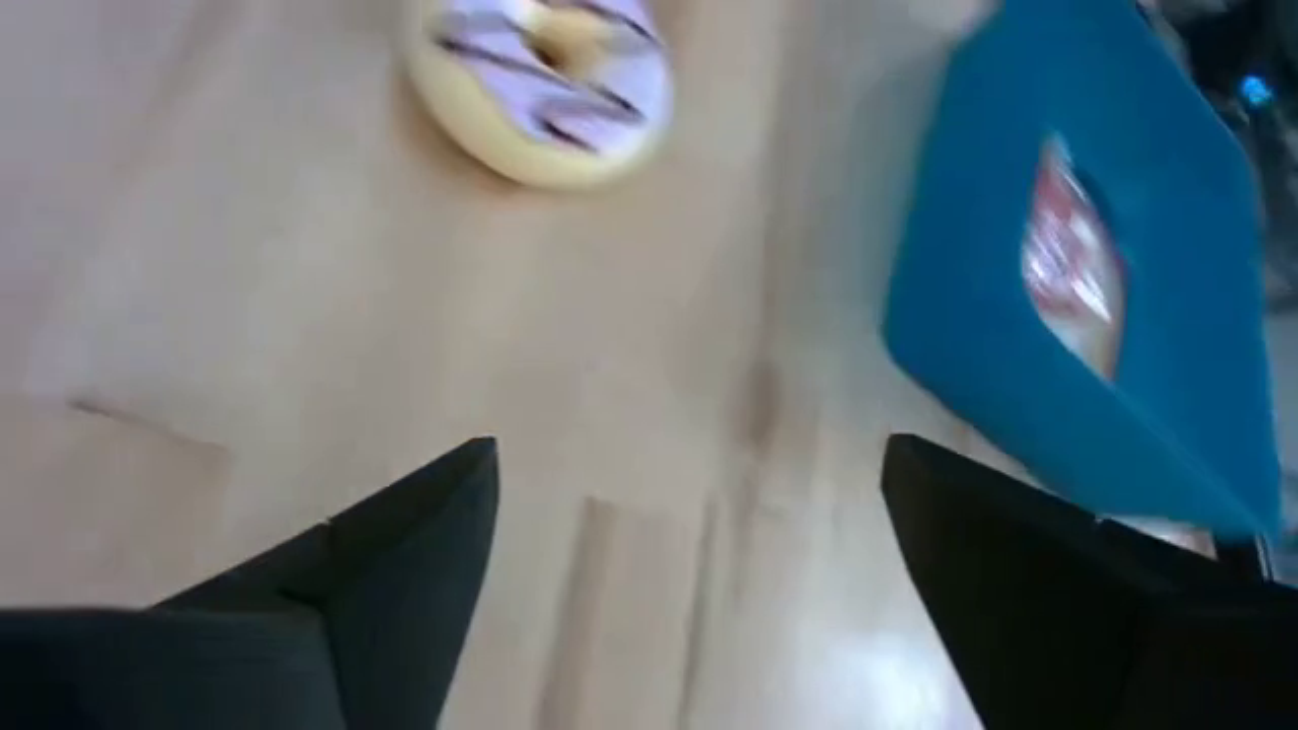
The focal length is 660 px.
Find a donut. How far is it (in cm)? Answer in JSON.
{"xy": [542, 74], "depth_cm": 18.7}
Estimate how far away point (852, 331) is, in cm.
27.0
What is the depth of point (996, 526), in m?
0.078
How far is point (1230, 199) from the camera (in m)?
0.371
